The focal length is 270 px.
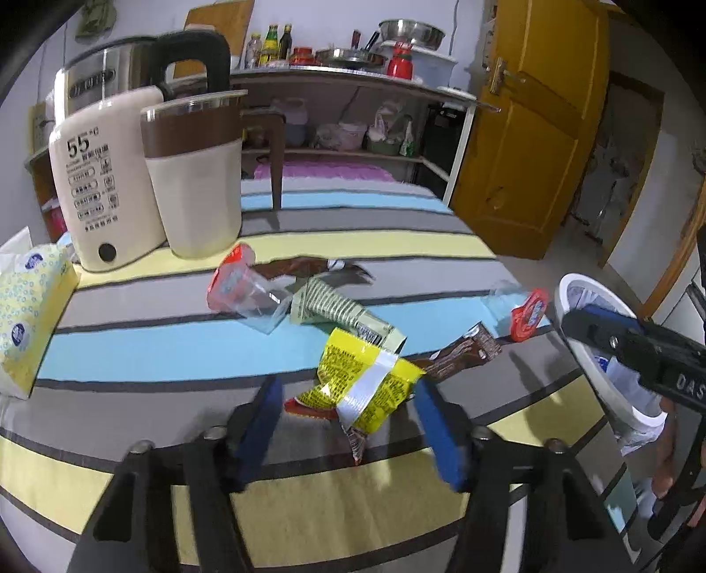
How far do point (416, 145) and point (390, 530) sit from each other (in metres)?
1.350

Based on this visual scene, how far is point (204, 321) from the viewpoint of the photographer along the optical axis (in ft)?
0.536

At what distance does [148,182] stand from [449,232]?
0.318 metres

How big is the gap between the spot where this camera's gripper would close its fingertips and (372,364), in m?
0.014

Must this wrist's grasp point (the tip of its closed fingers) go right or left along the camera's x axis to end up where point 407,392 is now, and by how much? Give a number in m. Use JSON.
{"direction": "right", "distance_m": 0.028}

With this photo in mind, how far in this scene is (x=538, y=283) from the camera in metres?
1.219

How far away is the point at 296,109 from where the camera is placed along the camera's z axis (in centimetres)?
83.9

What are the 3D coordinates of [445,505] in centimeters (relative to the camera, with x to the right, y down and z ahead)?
(4.7, 9.7, 10.0)

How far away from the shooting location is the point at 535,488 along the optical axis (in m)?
0.051

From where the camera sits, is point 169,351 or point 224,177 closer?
point 169,351

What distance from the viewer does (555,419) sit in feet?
0.446

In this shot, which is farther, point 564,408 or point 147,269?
point 147,269

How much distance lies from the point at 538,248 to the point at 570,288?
1.391 m

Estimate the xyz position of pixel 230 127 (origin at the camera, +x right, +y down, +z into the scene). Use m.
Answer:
(-0.087, -0.132, 0.153)

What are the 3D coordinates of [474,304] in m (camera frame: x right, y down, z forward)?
(0.104, -0.002, 0.208)

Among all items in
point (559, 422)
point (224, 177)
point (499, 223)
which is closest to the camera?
point (559, 422)

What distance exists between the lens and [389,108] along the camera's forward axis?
0.799 meters

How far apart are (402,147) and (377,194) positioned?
88.4cm

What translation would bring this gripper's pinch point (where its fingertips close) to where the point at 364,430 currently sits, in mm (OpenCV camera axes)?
(7, 19, -19)

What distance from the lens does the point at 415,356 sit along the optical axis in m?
0.165

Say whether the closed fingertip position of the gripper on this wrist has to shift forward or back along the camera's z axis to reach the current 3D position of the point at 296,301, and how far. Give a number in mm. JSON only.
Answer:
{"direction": "forward", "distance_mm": 34}

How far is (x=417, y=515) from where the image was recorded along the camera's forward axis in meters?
0.097

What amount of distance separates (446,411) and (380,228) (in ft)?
0.733

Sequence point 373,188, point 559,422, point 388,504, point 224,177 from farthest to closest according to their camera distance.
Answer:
point 373,188, point 224,177, point 559,422, point 388,504

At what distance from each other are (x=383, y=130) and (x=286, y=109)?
40.0cm

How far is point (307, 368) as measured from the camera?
5.91 inches

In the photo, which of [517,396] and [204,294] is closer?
[517,396]
